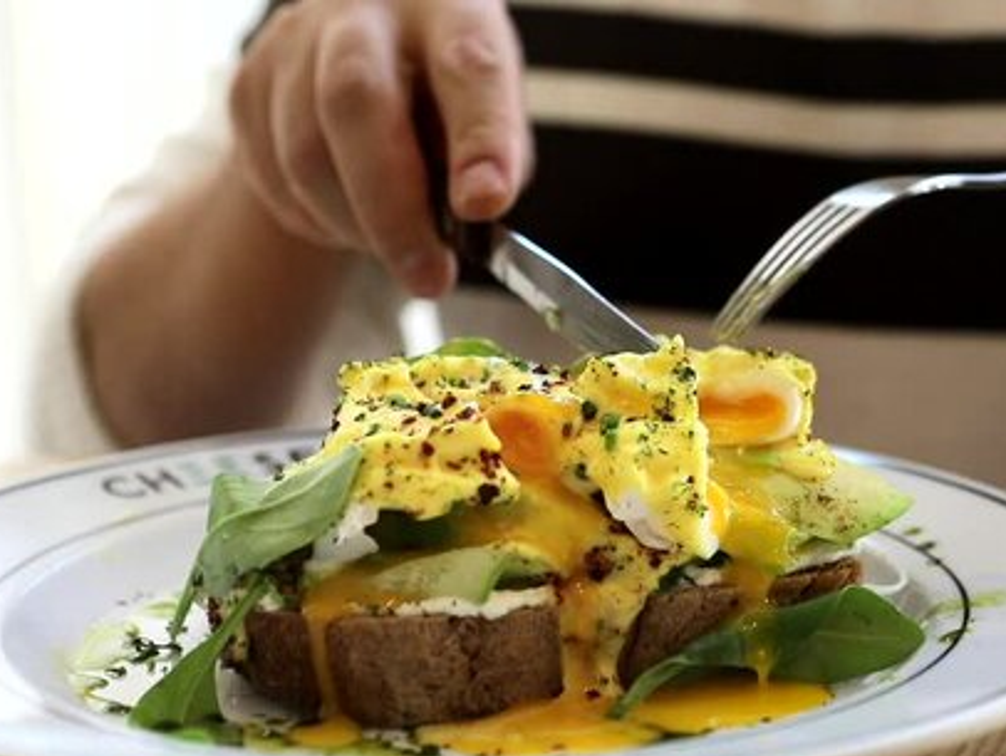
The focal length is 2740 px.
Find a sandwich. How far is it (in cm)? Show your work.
Pixel: (541, 556)
Endpoints: (184, 601), (905, 504)
Apparent span = √((905 − 184)² + (601 − 504)²) = 727 px
Real span ≈ 14.8 cm
Depth = focal length × real span ÷ apparent span = 2740 × 14.8 ÷ 727 = 55.8 cm
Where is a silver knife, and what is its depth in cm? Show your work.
Pixel: (548, 288)
Endpoints: (444, 216), (650, 350)
Apparent span = √((650 − 444)² + (350 − 216)²) = 246 px
Real span ≈ 6.2 cm
Depth = focal length × real span ÷ apparent span = 2740 × 6.2 ÷ 246 = 69.1 cm
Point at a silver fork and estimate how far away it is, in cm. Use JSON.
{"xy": [880, 197], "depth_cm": 68.7}
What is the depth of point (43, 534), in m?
0.650
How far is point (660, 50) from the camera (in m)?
0.968
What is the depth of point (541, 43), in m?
0.982
